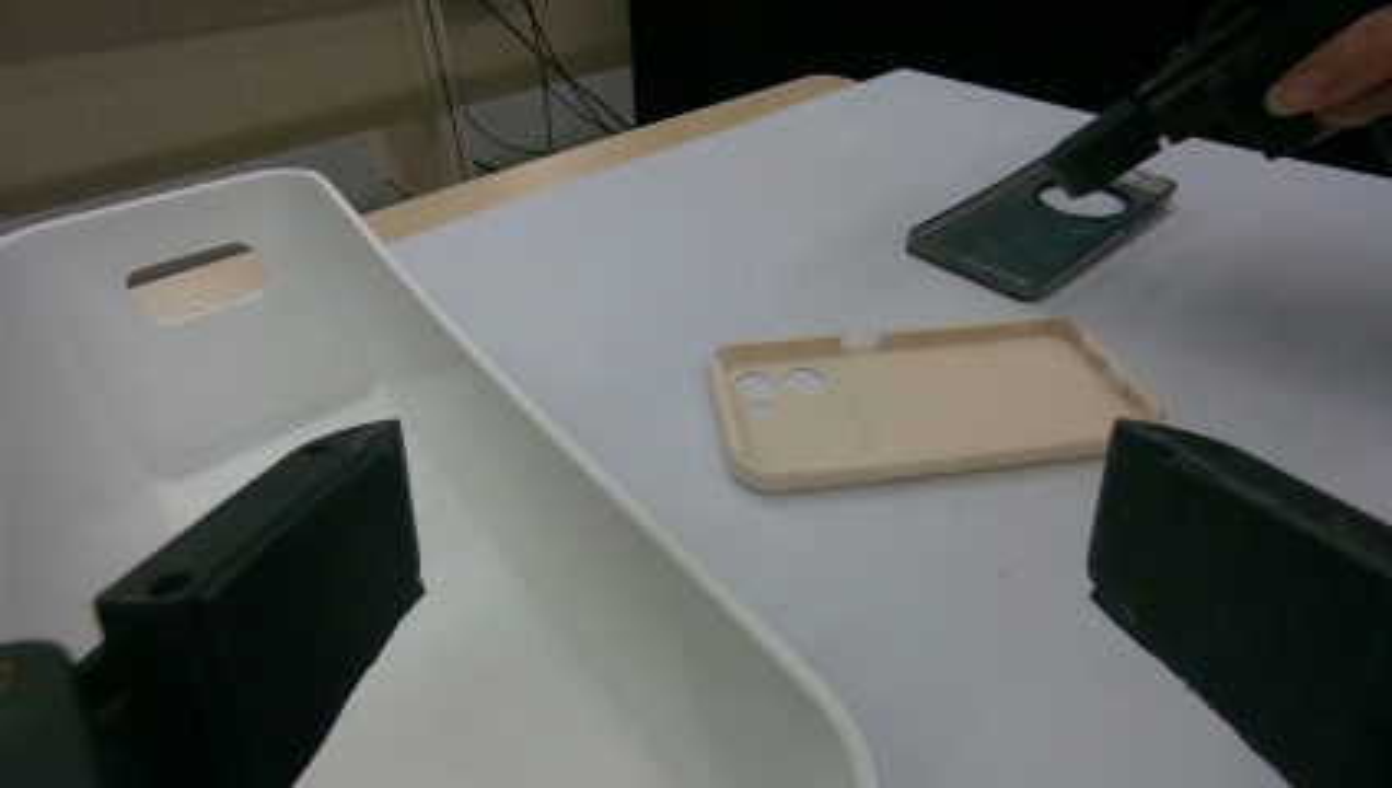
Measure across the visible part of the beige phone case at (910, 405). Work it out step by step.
Actual span ≈ 17.6 cm
Edges: (716, 421), (1142, 388)
Apparent span = √((1142 - 716)² + (421 - 388)²) = 427 px
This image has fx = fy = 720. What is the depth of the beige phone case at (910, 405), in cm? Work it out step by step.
Distance = focal length · actual span / apparent span = 720 · 17.6 / 427 = 29.7 cm
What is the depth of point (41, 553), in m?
0.214
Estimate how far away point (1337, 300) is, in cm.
35.3
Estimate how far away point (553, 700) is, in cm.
19.5
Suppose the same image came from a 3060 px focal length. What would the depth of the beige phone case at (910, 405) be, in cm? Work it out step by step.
Distance = focal length · actual span / apparent span = 3060 · 17.6 / 427 = 126.1 cm
